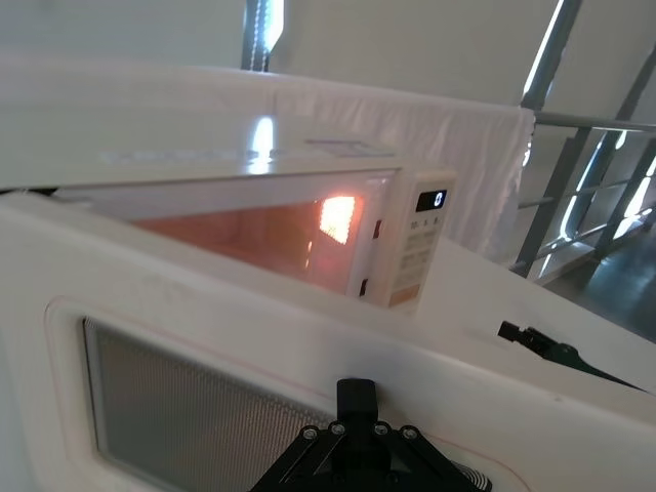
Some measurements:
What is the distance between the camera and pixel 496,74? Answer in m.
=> 1.50
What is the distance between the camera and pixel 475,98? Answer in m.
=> 1.47
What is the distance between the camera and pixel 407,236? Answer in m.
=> 0.47
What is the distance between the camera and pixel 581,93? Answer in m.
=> 2.06
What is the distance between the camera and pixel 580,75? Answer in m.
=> 1.95
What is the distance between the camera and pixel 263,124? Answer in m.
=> 0.53
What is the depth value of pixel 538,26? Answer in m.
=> 1.53
